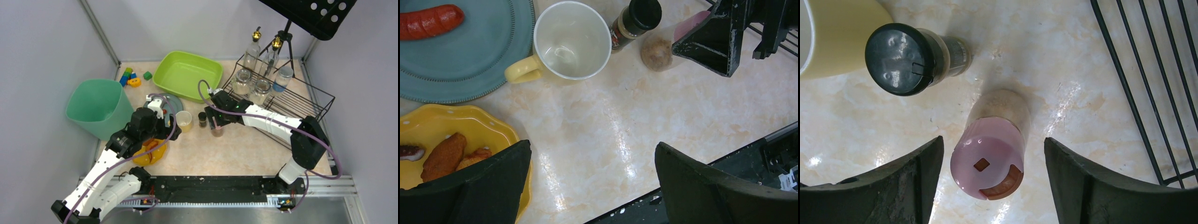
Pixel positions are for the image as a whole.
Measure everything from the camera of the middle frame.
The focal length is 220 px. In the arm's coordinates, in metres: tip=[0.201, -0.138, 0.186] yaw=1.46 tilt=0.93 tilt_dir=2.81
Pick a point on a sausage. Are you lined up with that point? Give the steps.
Sausage: pixel (421, 22)
Going straight down, the gripper lands at: (557, 135)
Offset right in the picture: about -0.158 m
Offset up in the picture: about 0.130 m
Picture right, in the arm's axes = (cos(yaw), sin(yaw)) = (cos(1.46), sin(1.46)) = (0.111, 0.994)
Picture up, in the arm's axes = (-sin(yaw), cos(yaw)) = (-0.994, 0.111)
Move = offset right * picture right + offset up * picture up = -0.158 * (0.111, 0.994) + 0.130 * (-0.994, 0.111) = (-0.147, -0.143) m
New position = tip + move = (0.201, -0.138) + (-0.147, -0.143) = (0.054, -0.281) m
Length of the move = sqrt((-0.147)^2 + (-0.143)^2) = 0.205 m
Lined up (within 0.02 m)? 0.205 >= 0.02, so no
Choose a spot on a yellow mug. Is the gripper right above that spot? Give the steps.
Yellow mug: pixel (572, 39)
Going straight down, the gripper lands at: (557, 135)
Offset right in the picture: about 0.014 m
Offset up in the picture: about 0.127 m
Picture right, in the arm's axes = (cos(yaw), sin(yaw)) = (cos(1.46), sin(1.46)) = (0.111, 0.994)
Picture up, in the arm's axes = (-sin(yaw), cos(yaw)) = (-0.994, 0.111)
Move = offset right * picture right + offset up * picture up = 0.014 * (0.111, 0.994) + 0.127 * (-0.994, 0.111) = (-0.125, 0.028) m
New position = tip + move = (0.201, -0.138) + (-0.125, 0.028) = (0.076, -0.110) m
Length of the move = sqrt((-0.125)^2 + 0.028^2) = 0.128 m
Lined up (within 0.02 m)? 0.128 >= 0.02, so no
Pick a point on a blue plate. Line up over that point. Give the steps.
Blue plate: pixel (460, 59)
Going straight down, the gripper lands at: (557, 135)
Offset right in the picture: about -0.126 m
Offset up in the picture: about 0.099 m
Picture right, in the arm's axes = (cos(yaw), sin(yaw)) = (cos(1.46), sin(1.46)) = (0.111, 0.994)
Picture up, in the arm's axes = (-sin(yaw), cos(yaw)) = (-0.994, 0.111)
Move = offset right * picture right + offset up * picture up = -0.126 * (0.111, 0.994) + 0.099 * (-0.994, 0.111) = (-0.112, -0.114) m
New position = tip + move = (0.201, -0.138) + (-0.112, -0.114) = (0.089, -0.252) m
Length of the move = sqrt((-0.112)^2 + (-0.114)^2) = 0.160 m
Lined up to begin with (within 0.02 m)? 0.160 >= 0.02, so no
